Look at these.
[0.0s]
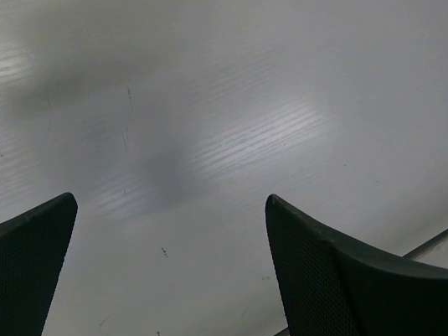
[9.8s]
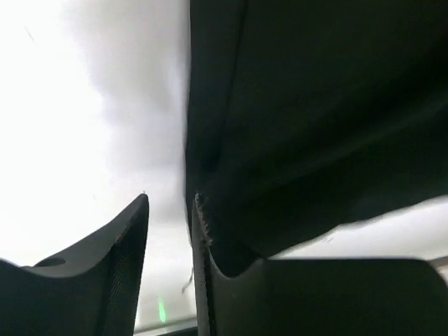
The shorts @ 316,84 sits 104 mm from the gripper's fingertips.
